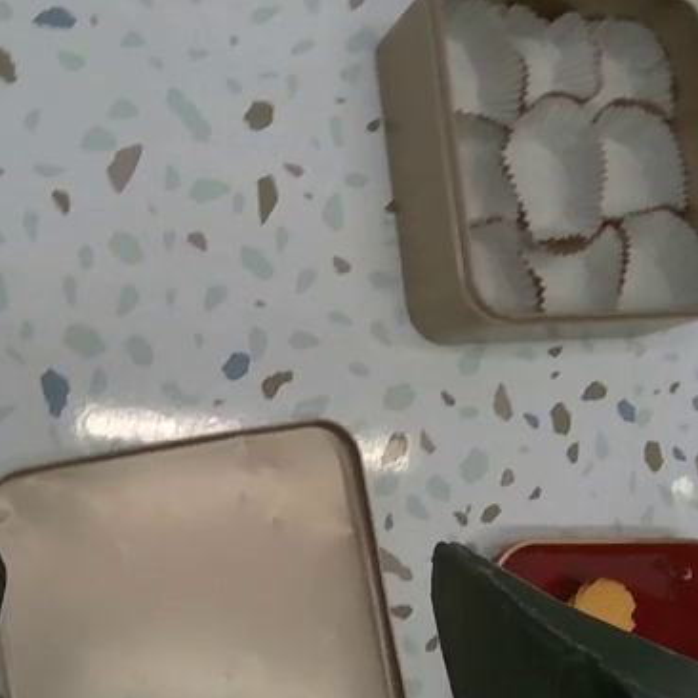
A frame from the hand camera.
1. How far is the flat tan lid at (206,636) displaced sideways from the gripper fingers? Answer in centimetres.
Left 1.4cm
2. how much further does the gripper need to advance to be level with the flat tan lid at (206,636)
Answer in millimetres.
81mm
